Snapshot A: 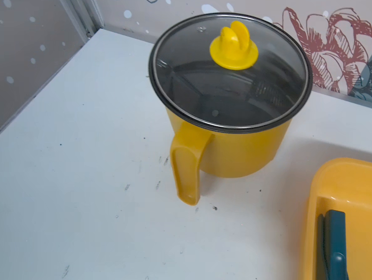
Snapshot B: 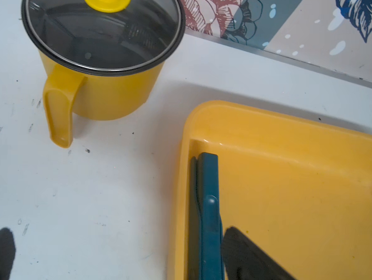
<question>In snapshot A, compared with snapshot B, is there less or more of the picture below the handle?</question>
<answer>Less</answer>
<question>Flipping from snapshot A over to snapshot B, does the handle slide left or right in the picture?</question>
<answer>Left</answer>
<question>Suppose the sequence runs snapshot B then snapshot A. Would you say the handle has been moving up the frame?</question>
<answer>No</answer>
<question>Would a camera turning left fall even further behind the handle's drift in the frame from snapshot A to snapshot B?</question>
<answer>No</answer>
